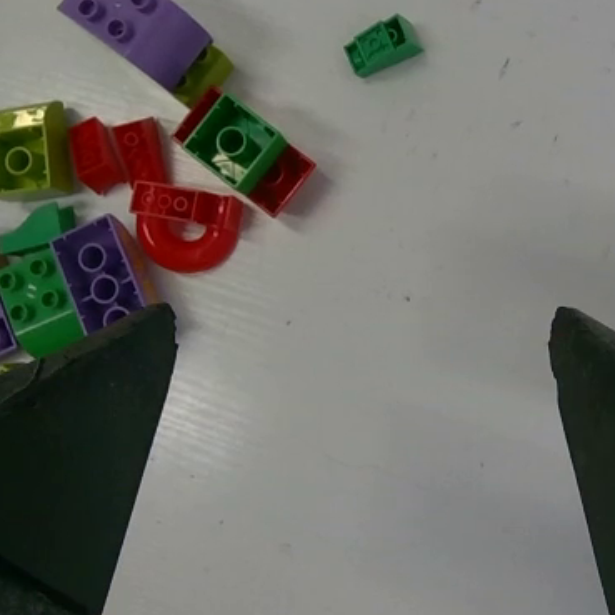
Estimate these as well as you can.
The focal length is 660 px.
**Question:** The lone green brick at 385,44 — how long is it?
**Answer:** Approximately 3.4 cm

**Question:** How much is the width of the lone green brick at 385,44?
**Answer:** Approximately 2.1 cm

**Question:** Straight-line distance, the lone green brick at 385,44 to the red arch at 189,227?
**Answer:** Approximately 13.0 cm

**Question:** What's the depth to the red arch at 189,227?
**Answer:** Approximately 32.0 cm

